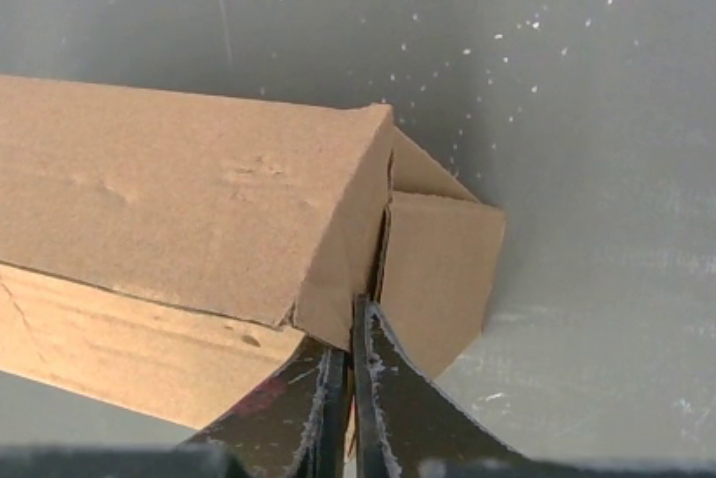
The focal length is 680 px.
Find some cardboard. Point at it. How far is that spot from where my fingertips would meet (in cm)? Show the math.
Where the fingertips would meet: at (352, 315), depth ≈ 14.9 cm
Cardboard: at (129, 247), depth ≈ 13.8 cm
Forward = object depth − fingertip depth = 13.8 − 14.9 = -1.1 cm
Right of the fingertips ≈ -4.5 cm
Down from the fingertips ≈ -1.5 cm
Distance = √(forward² + right² + down²) = √((-1.1)² + (-4.5)² + (-1.5)²) = 4.9 cm
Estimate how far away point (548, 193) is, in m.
0.311
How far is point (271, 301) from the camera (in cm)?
12.3
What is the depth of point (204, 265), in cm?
13.1
